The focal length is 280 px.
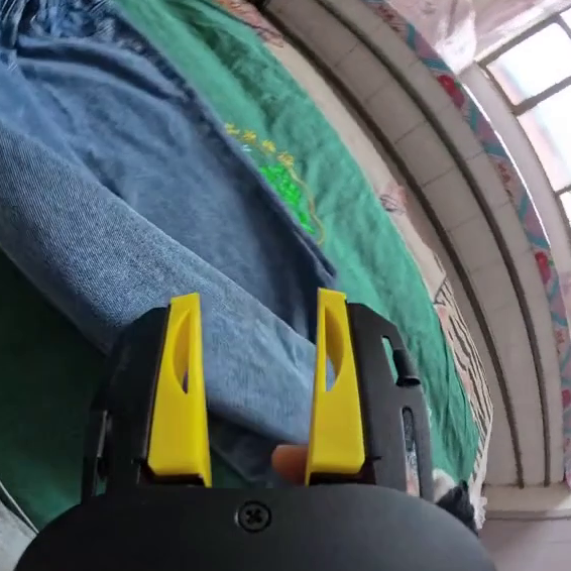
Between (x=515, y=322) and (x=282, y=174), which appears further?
(x=515, y=322)

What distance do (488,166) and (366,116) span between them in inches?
32.24

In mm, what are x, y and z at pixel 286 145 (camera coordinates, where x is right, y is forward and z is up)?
(5, 710, 372)

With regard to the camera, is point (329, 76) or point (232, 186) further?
point (329, 76)

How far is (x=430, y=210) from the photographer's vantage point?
1.681 m

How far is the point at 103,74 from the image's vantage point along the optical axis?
0.363m

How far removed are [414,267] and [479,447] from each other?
2.797 feet

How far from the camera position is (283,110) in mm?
758

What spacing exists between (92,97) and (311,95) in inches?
33.48

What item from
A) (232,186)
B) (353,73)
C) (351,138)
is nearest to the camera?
(232,186)

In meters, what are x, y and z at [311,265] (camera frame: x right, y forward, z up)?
(0.050, 0.552, 0.039)

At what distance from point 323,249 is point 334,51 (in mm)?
1710

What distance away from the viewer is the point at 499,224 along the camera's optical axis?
4.778 ft

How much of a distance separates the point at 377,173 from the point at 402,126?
837mm

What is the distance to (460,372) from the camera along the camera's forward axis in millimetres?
963

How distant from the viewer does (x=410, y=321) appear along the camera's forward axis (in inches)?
30.51

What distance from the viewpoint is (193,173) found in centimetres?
46.3

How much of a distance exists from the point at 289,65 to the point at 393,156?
980 millimetres

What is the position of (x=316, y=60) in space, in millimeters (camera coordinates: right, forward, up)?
(234, 1589, 1525)

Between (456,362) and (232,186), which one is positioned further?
(456,362)

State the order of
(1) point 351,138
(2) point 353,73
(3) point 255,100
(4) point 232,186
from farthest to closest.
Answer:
(2) point 353,73 → (1) point 351,138 → (3) point 255,100 → (4) point 232,186

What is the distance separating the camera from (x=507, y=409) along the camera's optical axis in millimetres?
1847

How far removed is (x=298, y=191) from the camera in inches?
26.44
